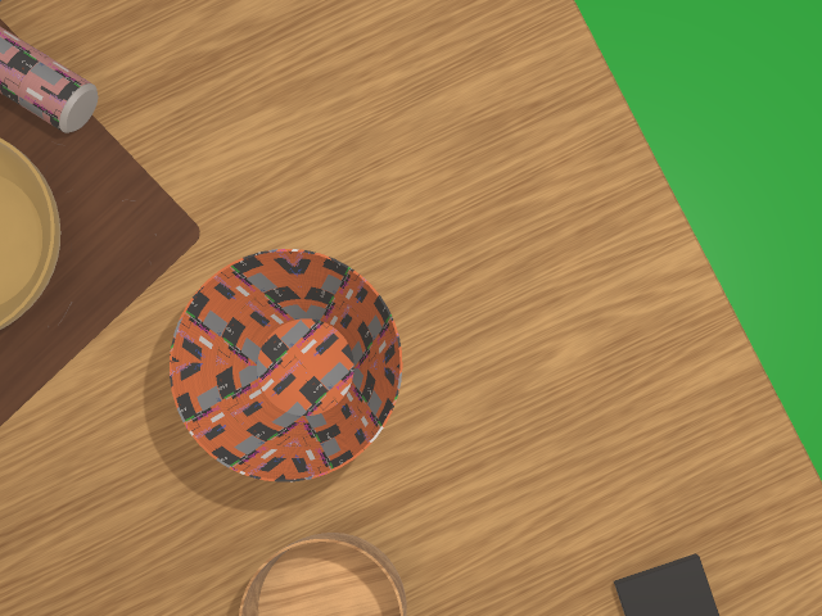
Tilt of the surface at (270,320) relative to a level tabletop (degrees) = 62 degrees
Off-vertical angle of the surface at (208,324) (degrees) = 27 degrees
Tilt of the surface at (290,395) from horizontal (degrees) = 0 degrees
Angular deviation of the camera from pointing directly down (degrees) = 6 degrees
